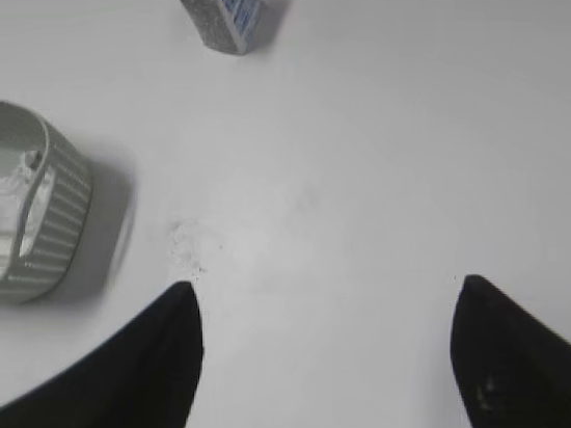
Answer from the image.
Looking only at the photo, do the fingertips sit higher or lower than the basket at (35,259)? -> lower
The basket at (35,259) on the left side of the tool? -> yes
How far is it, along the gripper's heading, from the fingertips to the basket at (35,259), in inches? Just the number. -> 8.6
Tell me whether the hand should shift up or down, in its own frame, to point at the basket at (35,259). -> down
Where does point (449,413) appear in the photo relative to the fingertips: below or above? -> below
